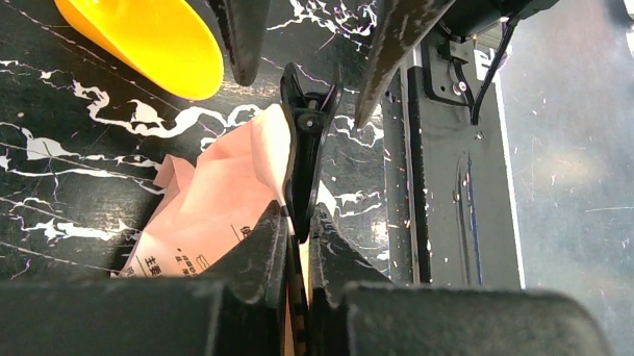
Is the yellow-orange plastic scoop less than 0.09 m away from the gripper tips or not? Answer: No
